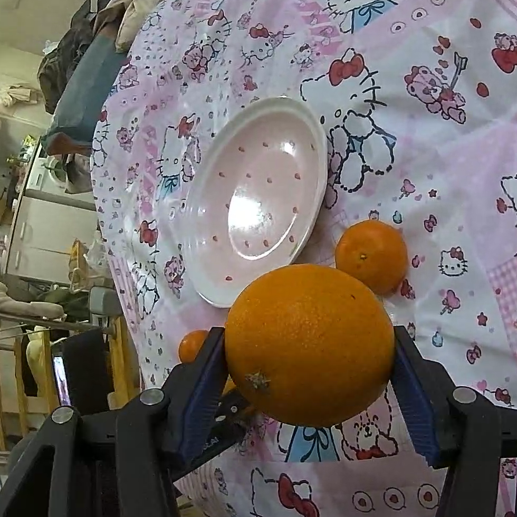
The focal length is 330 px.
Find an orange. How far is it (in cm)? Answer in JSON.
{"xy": [307, 334], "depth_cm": 9.1}
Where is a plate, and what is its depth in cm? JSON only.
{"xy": [257, 189], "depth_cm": 31.4}
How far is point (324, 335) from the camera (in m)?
0.091
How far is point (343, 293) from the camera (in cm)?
10.1
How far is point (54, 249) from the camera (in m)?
1.987
